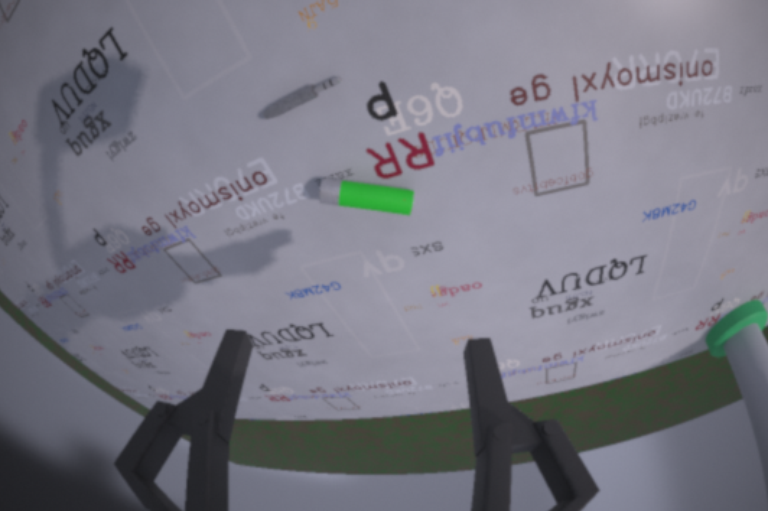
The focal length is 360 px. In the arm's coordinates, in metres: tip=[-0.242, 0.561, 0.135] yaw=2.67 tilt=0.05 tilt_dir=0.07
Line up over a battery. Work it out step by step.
Battery: pixel (365, 197)
Where the gripper would land: (379, 174)
Error right in the picture ~ -0.006 m
Error up in the picture ~ -0.006 m
Picture right, in the arm's axes = (cos(yaw), sin(yaw)) = (cos(2.67), sin(2.67)) = (-0.891, 0.454)
Picture up, in the arm's axes = (-sin(yaw), cos(yaw)) = (-0.454, -0.891)
Move = error right * picture right + error up * picture up = -0.006 * (-0.891, 0.454) + (-0.006) * (-0.454, -0.891) = (0.008, 0.003) m
Goal = tip + move = (-0.242, 0.561) + (0.008, 0.003) = (-0.234, 0.564) m
Distance to move = sqrt(0.008**2 + 0.003**2) = 0.009 m
Lined up before moving (within 0.02 m)? 0.009 < 0.02, so yes
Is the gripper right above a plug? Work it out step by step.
Plug: pixel (299, 98)
Where the gripper would land: (379, 174)
Error right in the picture ~ -0.037 m
Error up in the picture ~ 0.046 m
Picture right, in the arm's axes = (cos(yaw), sin(yaw)) = (cos(2.67), sin(2.67)) = (-0.891, 0.454)
Picture up, in the arm's axes = (-sin(yaw), cos(yaw)) = (-0.454, -0.891)
Move = error right * picture right + error up * picture up = -0.037 * (-0.891, 0.454) + 0.046 * (-0.454, -0.891) = (0.012, -0.058) m
Goal = tip + move = (-0.242, 0.561) + (0.012, -0.058) = (-0.230, 0.503) m
Distance to move = sqrt(0.012**2 + (-0.058)**2) = 0.059 m
Lined up (within 0.02 m)? 0.059 >= 0.02, so no
